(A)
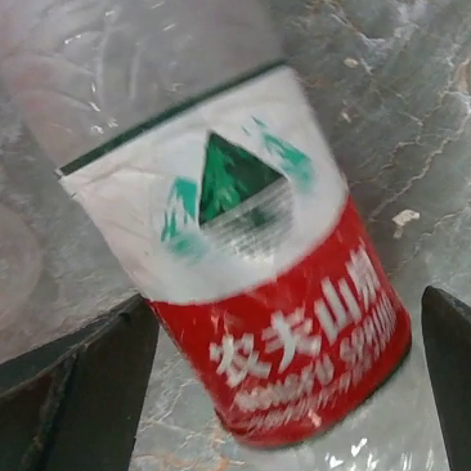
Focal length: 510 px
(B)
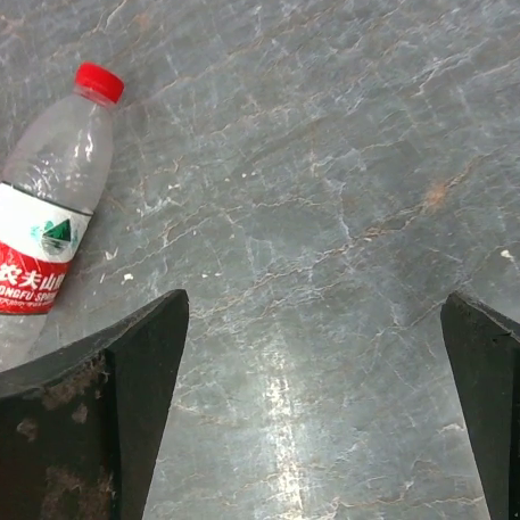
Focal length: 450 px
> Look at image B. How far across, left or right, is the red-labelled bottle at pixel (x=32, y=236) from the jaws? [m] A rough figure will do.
Left 0.19 metres
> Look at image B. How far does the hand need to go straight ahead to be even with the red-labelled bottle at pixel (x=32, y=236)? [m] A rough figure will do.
0.12 metres
